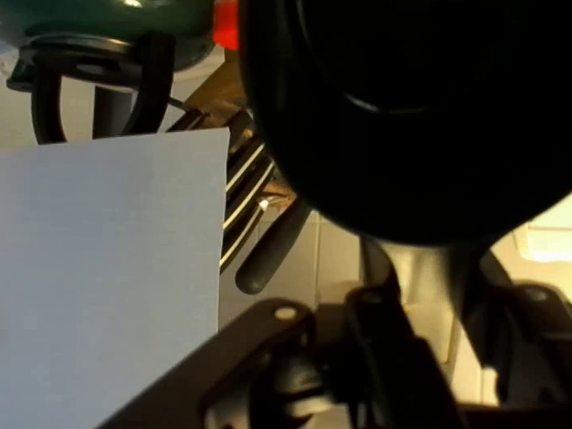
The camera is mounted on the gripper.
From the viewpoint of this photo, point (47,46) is 49 cm away.
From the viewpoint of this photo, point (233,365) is 10 cm away.
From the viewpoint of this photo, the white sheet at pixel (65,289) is 47 cm away.
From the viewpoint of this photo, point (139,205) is 41 cm away.
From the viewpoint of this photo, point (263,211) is 54 cm away.
